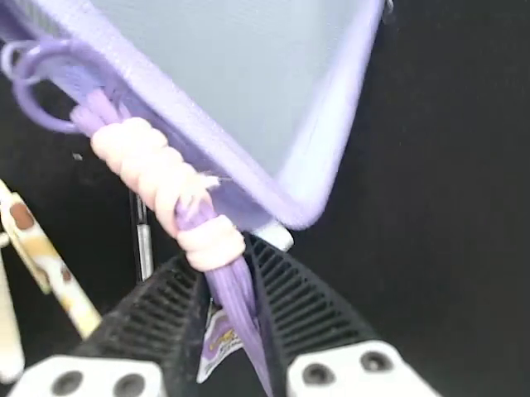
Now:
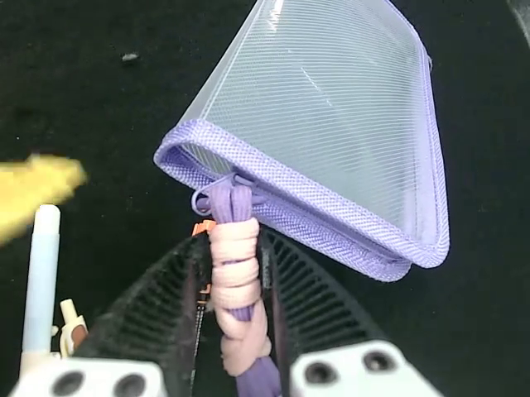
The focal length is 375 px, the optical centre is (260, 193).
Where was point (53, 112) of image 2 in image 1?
out of view
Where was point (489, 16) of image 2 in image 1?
out of view
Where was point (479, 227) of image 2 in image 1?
[434, 28]
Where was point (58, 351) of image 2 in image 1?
[5, 232]
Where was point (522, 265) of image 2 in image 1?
[491, 61]
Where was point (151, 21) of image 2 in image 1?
out of view
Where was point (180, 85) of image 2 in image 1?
out of view
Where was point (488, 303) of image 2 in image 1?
[456, 107]
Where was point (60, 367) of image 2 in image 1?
on the gripper
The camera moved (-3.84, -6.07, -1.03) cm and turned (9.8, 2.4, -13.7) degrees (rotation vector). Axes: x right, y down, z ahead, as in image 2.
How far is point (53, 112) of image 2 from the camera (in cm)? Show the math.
In image 1: out of view, so can't triangulate
Depth ≈ 21.0 cm
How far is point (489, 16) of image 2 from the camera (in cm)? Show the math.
In image 1: out of view, so can't triangulate
Depth ≈ 30.8 cm
